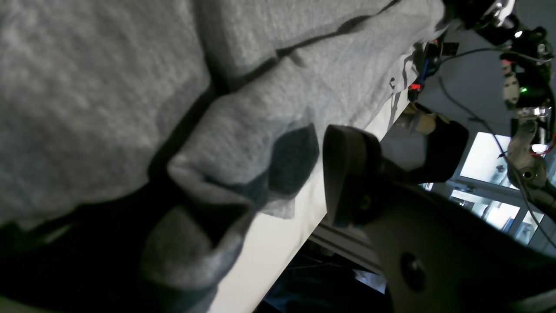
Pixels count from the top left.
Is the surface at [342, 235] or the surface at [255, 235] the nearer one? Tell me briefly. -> The surface at [255, 235], it seems.
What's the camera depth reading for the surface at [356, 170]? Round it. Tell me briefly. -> About 7 cm from the camera.
